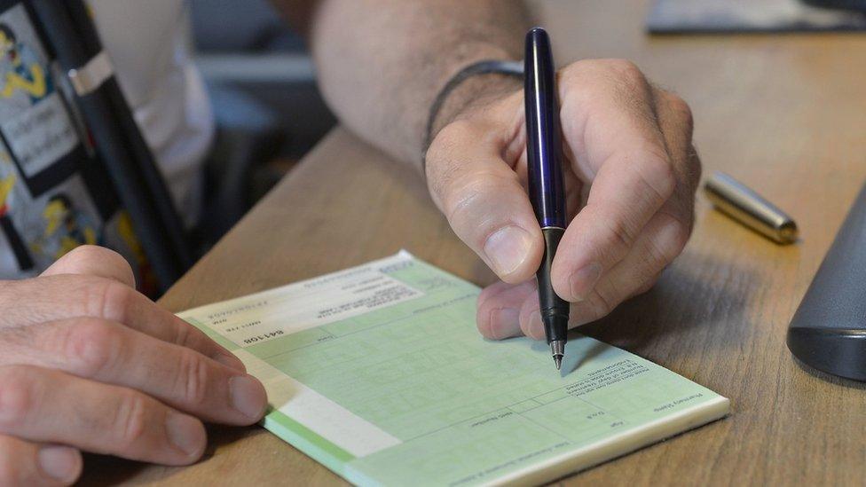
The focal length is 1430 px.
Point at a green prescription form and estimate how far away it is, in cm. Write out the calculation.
Pixel: (440, 384)
Edge pixels: (183, 318), (724, 415)
Size in pixels = √((724 - 183)² + (415 - 318)²) = 550 px
Physical size ≈ 18.5 cm
Distance from the camera = focal length · physical size / size in pixels = 1430 · 18.5 / 550 = 48.1 cm
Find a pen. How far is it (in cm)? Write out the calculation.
Pixel: (545, 179)
Edge pixels: (537, 27), (558, 368)
Size in pixels = √((558 - 537)² + (368 - 27)²) = 342 px
Physical size ≈ 12.5 cm
Distance from the camera = focal length · physical size / size in pixels = 1430 · 12.5 / 342 = 52.3 cm
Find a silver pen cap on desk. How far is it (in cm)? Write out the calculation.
Pixel: (750, 208)
Edge pixels: (706, 181), (796, 239)
Size in pixels = √((796 - 706)² + (239 - 181)²) = 107 px
Physical size ≈ 4.6 cm
Distance from the camera = focal length · physical size / size in pixels = 1430 · 4.6 / 107 = 61.5 cm
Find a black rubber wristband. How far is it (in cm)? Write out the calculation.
Pixel: (456, 82)
Edge pixels: (421, 156), (499, 59)
Size in pixels = √((499 - 421)² + (156 - 59)²) = 124 px
Physical size ≈ 5.8 cm
Distance from the camera = focal length · physical size / size in pixels = 1430 · 5.8 / 124 = 66.9 cm
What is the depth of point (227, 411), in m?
0.463
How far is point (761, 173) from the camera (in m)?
0.679
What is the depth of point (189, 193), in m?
0.841
